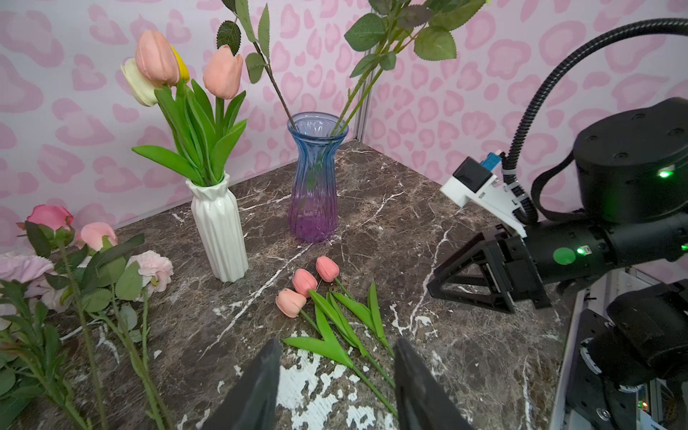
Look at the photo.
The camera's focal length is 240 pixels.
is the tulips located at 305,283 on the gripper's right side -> nope
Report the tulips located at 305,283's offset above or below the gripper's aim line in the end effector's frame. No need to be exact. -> Go 0.19 m down.
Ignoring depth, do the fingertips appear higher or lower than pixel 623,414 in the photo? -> The fingertips are higher in the photo.
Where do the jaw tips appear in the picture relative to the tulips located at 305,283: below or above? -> In the picture, the jaw tips are below the tulips located at 305,283.
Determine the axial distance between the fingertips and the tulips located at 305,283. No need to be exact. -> About 0.24 m, forward only.
